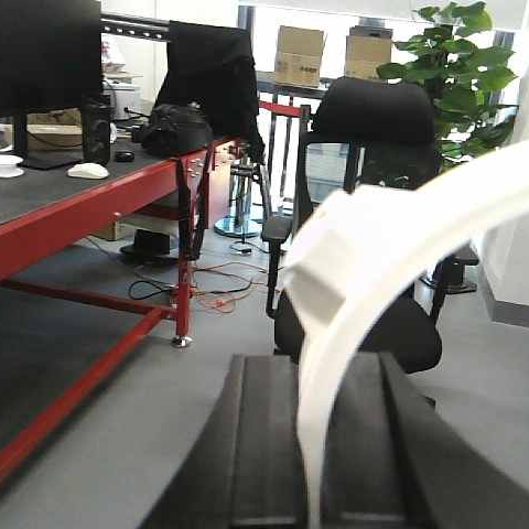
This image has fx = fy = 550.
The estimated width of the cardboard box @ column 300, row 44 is twenty-four centimetres.
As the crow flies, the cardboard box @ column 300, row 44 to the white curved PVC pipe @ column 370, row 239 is two hundred ninety-eight centimetres.
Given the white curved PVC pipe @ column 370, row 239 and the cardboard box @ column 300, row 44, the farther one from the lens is the cardboard box.
